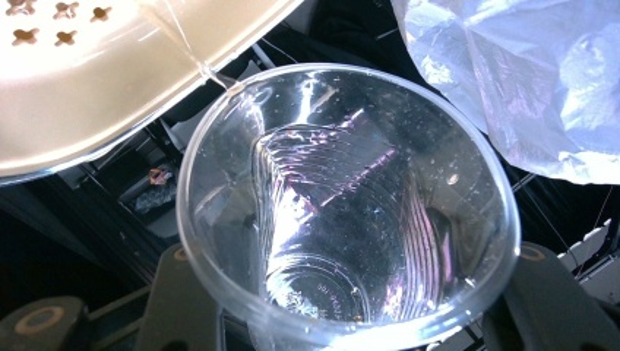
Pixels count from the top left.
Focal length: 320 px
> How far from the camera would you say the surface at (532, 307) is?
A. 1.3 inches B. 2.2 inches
B. 2.2 inches
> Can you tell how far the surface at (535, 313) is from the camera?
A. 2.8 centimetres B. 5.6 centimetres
B. 5.6 centimetres
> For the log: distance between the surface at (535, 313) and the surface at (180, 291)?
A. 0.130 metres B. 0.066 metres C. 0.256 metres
B. 0.066 metres
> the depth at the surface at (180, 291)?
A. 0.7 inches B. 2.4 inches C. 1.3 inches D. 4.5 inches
B. 2.4 inches
